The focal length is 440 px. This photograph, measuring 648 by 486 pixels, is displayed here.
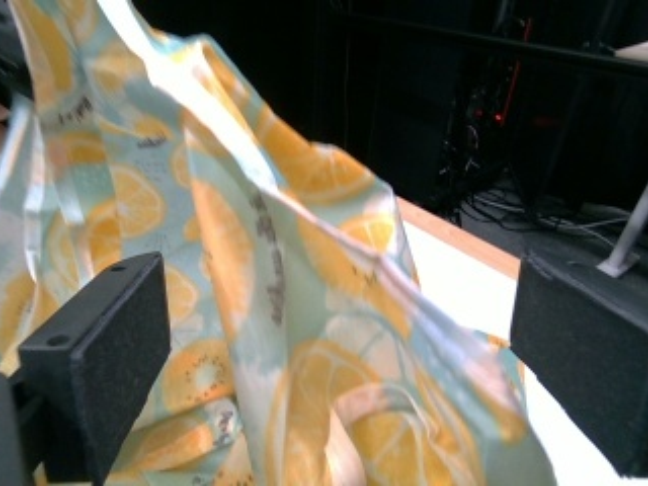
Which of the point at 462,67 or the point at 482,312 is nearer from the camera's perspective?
the point at 482,312

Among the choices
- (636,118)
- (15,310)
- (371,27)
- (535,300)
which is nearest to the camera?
(535,300)

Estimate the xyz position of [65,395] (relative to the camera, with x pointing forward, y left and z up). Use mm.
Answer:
(60, 36, -22)

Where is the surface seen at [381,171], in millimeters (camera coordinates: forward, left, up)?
(1818, -233, 294)

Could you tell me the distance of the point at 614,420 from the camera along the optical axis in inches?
2.82

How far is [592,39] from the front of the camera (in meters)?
1.300

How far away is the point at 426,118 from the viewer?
163.2 centimetres

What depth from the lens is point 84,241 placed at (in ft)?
0.597

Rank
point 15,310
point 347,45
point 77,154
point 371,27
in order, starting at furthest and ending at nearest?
point 347,45 → point 371,27 → point 15,310 → point 77,154

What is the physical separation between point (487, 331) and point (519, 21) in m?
1.849

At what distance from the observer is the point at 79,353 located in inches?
2.34

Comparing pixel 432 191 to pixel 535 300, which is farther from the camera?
pixel 432 191

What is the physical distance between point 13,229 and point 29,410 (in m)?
0.163

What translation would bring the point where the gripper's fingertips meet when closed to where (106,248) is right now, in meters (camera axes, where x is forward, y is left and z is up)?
(0.071, 0.096, 0.004)

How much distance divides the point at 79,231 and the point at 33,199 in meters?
0.024

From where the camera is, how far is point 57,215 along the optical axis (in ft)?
0.591

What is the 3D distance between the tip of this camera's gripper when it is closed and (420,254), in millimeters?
349

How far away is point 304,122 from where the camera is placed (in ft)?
5.214

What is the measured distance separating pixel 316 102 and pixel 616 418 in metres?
1.528

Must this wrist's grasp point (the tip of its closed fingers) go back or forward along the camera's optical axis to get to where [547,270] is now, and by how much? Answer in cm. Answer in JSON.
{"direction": "back", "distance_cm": 2.6}

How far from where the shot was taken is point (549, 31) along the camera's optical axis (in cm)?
170.1

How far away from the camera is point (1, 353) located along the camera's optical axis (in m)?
0.196

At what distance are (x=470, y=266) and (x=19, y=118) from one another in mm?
383

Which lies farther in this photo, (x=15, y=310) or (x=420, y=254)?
(x=420, y=254)

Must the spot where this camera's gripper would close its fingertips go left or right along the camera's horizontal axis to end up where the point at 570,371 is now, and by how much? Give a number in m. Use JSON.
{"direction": "right", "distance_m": 0.042}

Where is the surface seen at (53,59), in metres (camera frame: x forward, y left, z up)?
(0.152, 0.097, 0.066)
